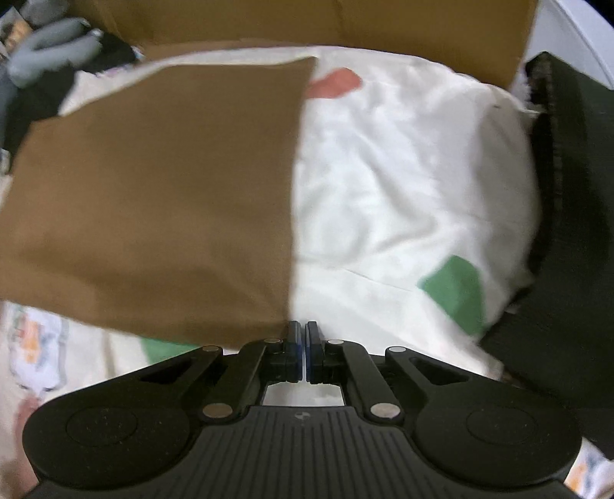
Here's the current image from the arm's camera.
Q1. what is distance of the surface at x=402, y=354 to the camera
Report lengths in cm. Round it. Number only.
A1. 9

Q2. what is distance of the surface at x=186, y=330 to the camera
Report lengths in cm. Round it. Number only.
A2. 18

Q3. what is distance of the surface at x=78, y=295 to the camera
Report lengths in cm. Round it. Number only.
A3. 20

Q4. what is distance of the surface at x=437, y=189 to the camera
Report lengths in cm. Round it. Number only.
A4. 22

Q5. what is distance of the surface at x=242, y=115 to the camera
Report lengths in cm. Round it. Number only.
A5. 24

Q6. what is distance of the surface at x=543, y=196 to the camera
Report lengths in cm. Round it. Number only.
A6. 18

